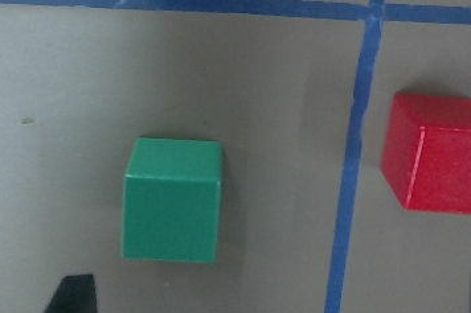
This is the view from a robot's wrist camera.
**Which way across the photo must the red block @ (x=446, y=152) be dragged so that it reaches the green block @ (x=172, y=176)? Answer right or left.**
Left.

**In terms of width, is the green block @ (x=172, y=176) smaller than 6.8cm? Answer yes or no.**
Yes.

